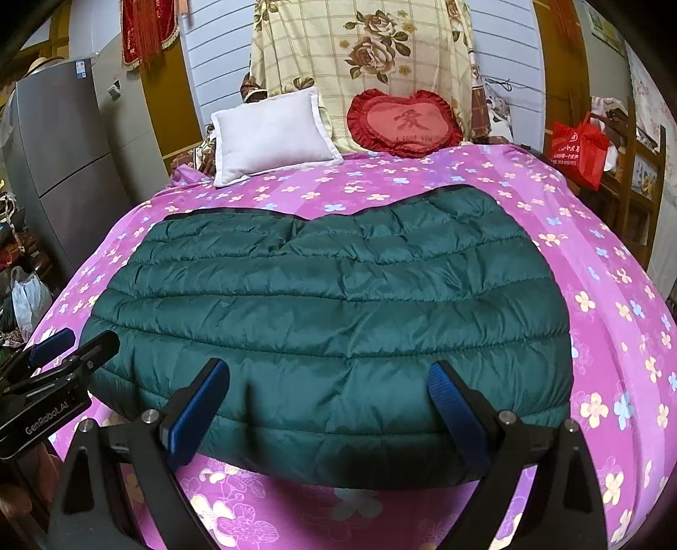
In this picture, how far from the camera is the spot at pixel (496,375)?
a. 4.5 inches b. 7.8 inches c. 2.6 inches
a
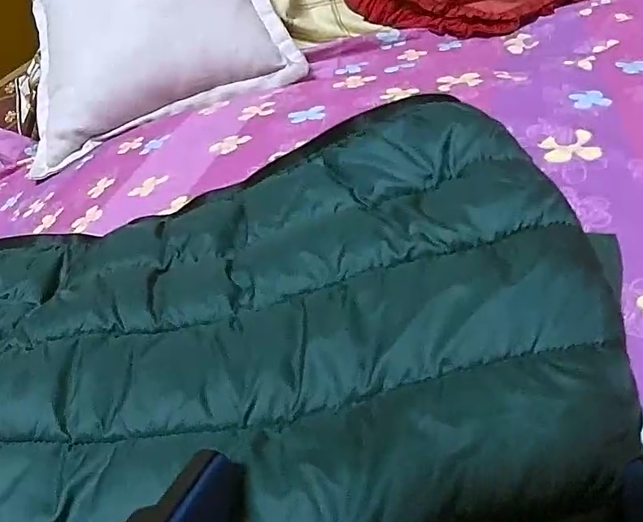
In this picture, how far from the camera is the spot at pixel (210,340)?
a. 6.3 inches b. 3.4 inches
a
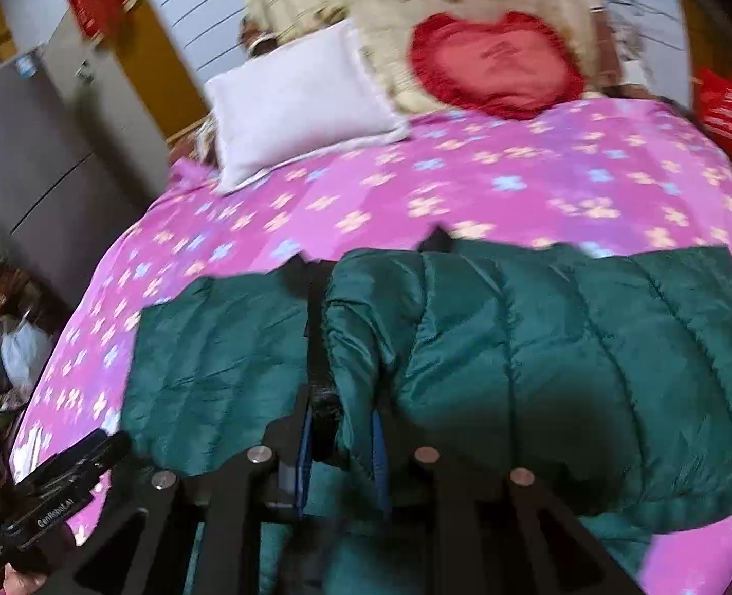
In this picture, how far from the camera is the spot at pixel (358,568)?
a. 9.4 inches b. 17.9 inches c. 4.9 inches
c
